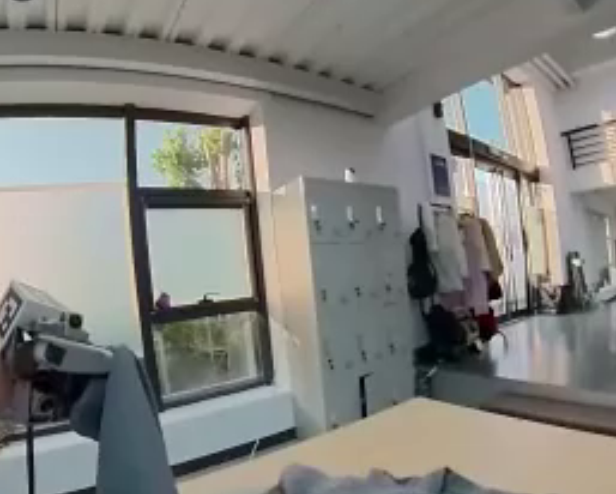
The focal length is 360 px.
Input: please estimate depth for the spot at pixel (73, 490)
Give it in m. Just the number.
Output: 1.59
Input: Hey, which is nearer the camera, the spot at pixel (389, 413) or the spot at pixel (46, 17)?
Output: spot at pixel (389, 413)
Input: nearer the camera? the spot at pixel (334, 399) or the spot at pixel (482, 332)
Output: spot at pixel (334, 399)
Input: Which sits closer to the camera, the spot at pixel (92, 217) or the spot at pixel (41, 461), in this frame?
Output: spot at pixel (41, 461)
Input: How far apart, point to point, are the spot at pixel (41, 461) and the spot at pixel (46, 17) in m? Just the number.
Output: 2.62
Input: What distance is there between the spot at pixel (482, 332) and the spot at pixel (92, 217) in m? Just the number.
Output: 3.65
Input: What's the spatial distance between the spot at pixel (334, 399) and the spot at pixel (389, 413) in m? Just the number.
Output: 1.38
